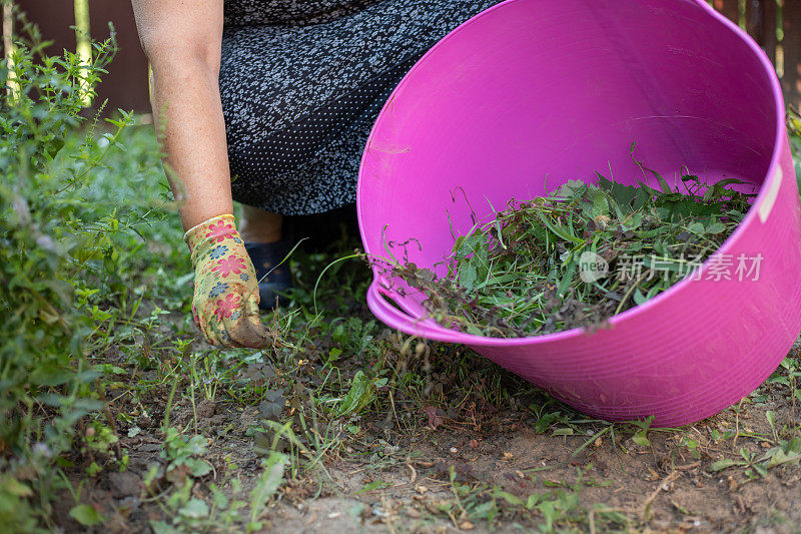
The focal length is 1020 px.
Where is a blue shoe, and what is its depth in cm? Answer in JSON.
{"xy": [269, 274], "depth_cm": 152.8}
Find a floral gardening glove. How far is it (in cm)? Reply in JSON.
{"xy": [224, 286], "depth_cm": 109.0}
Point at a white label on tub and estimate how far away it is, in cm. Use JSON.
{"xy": [771, 195], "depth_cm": 89.4}
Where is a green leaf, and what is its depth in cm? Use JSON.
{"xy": [266, 484], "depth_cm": 99.1}
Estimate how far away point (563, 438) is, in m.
1.120
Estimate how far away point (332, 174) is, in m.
1.408
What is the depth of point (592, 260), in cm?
110.0
